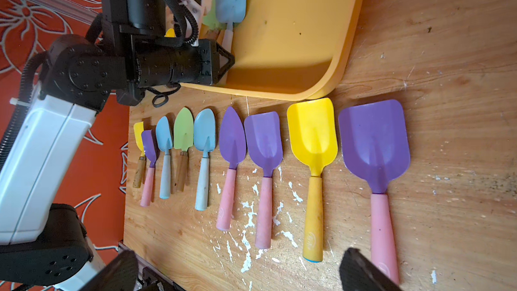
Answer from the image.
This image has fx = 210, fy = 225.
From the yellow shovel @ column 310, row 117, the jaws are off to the left as seen in the photo.
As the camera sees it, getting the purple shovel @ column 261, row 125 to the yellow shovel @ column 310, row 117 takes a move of 7 cm right, 1 cm up and 6 cm back.
